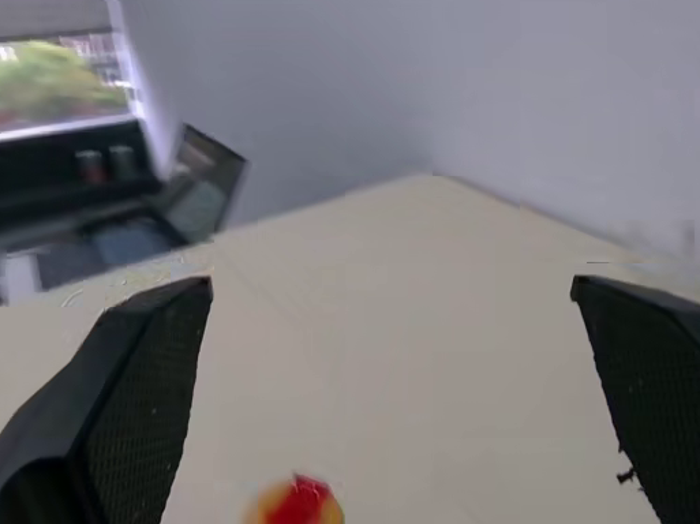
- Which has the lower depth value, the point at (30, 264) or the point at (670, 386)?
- the point at (670, 386)
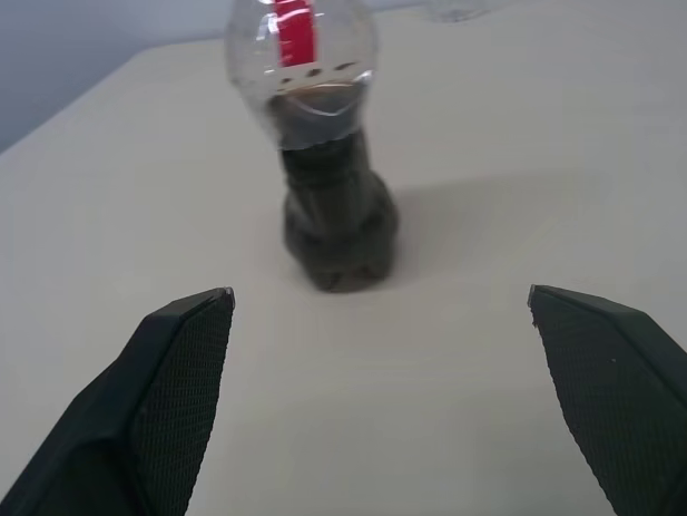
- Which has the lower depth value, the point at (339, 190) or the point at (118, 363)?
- the point at (118, 363)
